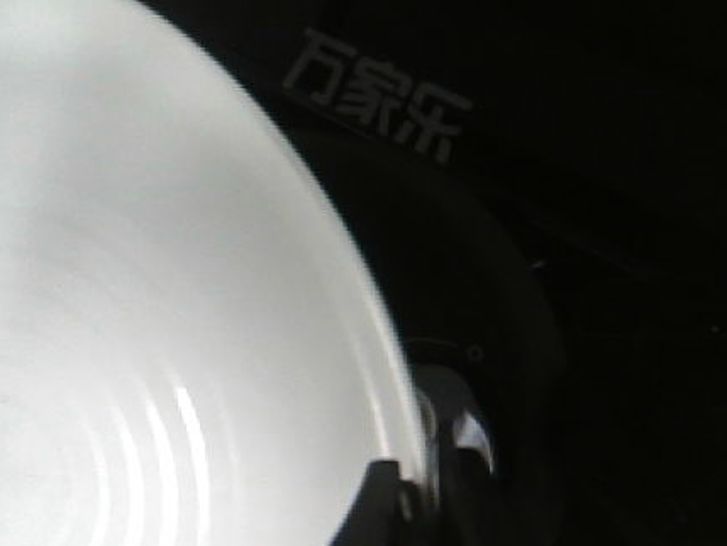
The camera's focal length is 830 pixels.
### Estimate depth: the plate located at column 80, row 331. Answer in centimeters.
15cm

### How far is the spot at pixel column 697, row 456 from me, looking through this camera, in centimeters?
16cm

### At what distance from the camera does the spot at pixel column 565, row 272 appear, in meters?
0.17m

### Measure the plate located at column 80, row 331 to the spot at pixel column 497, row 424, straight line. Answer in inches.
3in

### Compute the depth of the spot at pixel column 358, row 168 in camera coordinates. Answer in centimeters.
18cm

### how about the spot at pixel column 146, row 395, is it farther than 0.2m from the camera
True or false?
False

